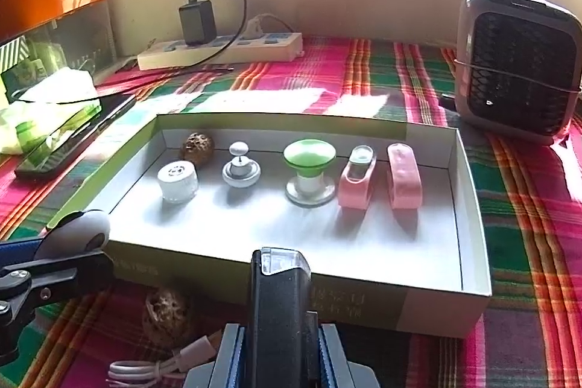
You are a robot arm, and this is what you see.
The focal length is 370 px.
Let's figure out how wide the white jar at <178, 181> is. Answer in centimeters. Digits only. 2.7
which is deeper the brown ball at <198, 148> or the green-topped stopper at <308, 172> brown ball
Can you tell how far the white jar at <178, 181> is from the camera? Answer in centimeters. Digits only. 24.5
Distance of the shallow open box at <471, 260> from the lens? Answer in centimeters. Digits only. 17.2
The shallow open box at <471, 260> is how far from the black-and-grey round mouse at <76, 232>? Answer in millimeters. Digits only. 189
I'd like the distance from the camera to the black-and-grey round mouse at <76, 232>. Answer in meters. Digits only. 0.144
